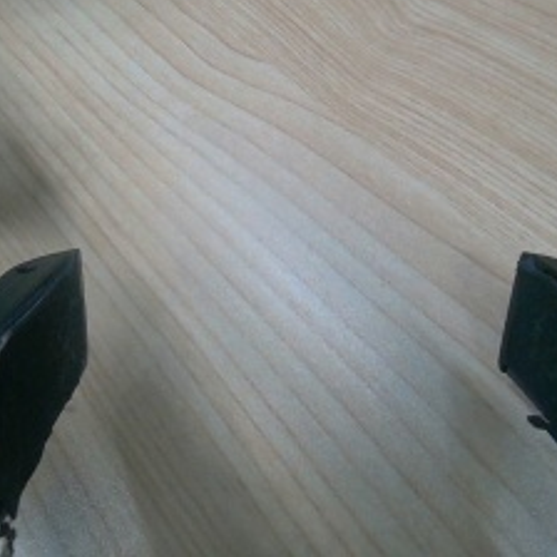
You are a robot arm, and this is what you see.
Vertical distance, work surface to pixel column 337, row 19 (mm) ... 0
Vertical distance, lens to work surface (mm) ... 109
